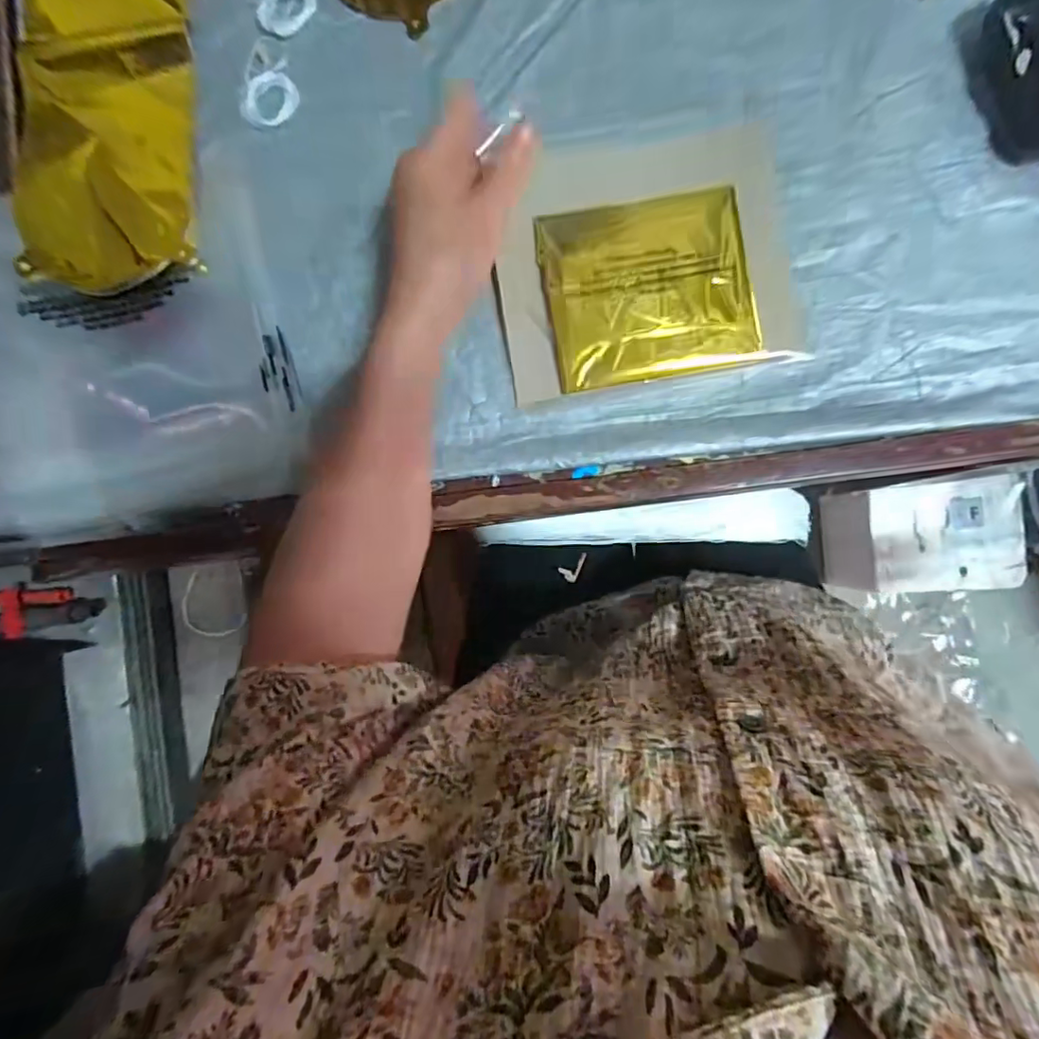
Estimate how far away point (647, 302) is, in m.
0.36
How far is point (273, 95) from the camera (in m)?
0.39
